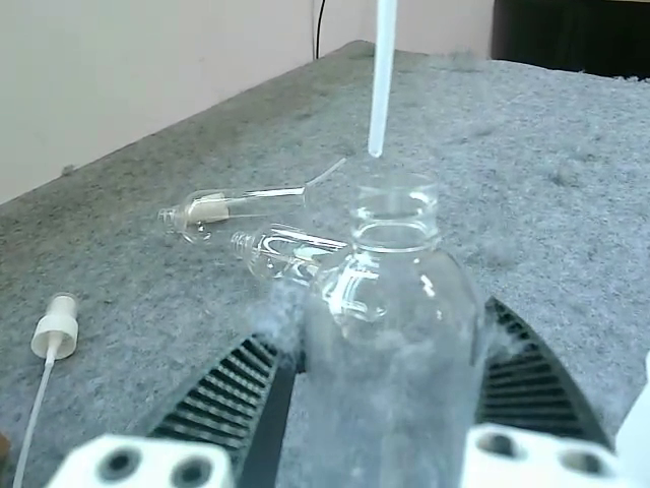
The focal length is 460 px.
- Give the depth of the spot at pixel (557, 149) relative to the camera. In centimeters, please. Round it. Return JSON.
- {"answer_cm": 40}
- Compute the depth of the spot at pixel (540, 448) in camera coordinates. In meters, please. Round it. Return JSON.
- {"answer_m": 0.07}
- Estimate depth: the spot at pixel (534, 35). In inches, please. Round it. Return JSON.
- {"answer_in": 44}
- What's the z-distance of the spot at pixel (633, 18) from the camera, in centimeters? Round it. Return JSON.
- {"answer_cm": 100}
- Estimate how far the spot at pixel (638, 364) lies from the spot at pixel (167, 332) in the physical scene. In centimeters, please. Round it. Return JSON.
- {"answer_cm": 26}
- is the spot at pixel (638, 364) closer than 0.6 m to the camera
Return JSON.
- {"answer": true}
